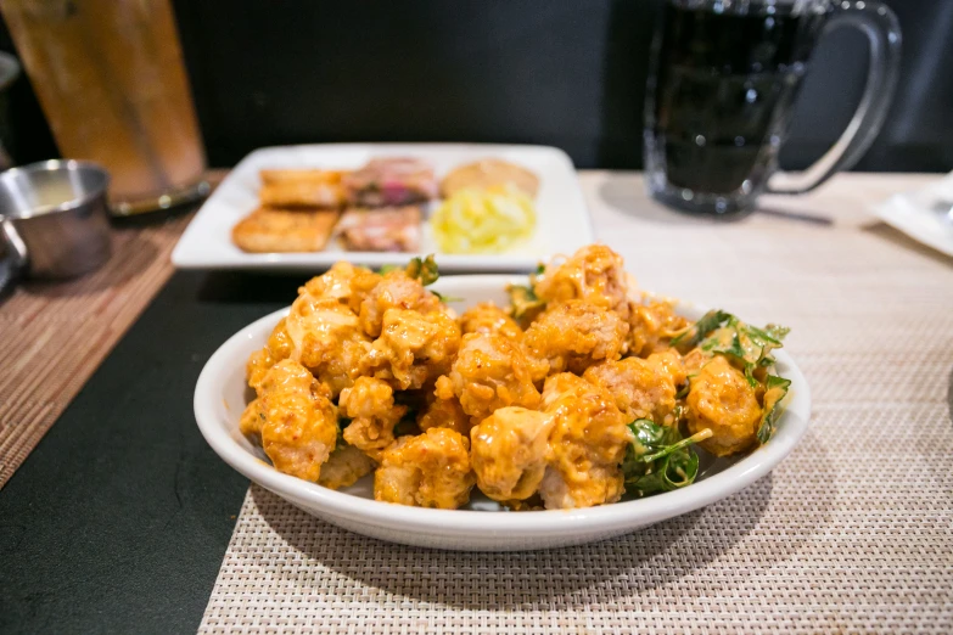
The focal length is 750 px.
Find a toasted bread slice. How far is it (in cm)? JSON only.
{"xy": [284, 230], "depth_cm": 43.7}
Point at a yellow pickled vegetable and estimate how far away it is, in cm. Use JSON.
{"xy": [483, 220], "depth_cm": 44.3}
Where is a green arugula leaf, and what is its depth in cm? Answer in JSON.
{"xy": [660, 459], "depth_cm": 25.7}
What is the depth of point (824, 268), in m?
0.439
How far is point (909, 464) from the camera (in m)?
0.302
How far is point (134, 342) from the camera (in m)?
0.378
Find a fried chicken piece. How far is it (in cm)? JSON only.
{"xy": [583, 444], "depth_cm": 24.6}
